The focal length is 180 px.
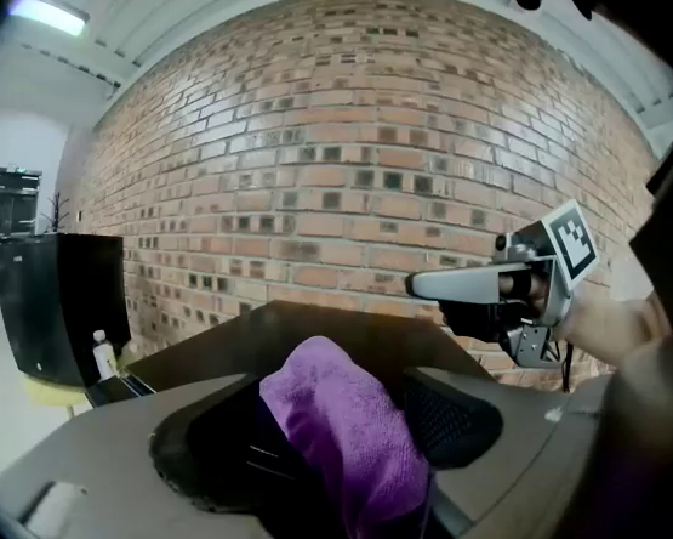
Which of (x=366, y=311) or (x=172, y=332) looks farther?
(x=172, y=332)

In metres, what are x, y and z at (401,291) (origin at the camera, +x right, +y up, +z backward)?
(0.155, -0.052, -0.419)

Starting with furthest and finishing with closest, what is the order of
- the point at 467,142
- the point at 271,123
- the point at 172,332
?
the point at 172,332
the point at 271,123
the point at 467,142

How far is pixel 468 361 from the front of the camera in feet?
0.703

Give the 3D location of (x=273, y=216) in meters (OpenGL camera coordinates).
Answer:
(-0.162, 0.138, -0.449)

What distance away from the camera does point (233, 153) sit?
45.3cm

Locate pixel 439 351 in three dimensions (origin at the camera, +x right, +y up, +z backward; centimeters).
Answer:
(16.0, -12.4, -24.7)

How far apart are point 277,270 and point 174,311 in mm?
486

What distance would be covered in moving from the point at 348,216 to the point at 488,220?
1.138 ft

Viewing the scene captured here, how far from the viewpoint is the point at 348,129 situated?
40.5 cm

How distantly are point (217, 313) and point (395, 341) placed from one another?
0.520m

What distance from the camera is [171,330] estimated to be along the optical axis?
0.546m

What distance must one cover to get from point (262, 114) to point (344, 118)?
0.251 m

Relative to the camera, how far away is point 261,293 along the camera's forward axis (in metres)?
0.471

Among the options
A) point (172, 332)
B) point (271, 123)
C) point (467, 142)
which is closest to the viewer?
point (467, 142)

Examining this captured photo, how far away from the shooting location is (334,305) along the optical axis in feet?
1.459

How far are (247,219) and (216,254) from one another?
151 mm

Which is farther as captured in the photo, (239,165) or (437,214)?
(239,165)

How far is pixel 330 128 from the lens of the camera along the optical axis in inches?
16.16

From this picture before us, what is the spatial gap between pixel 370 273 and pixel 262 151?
1.454ft

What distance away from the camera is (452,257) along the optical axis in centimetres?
39.6

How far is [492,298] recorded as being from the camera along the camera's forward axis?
128 millimetres
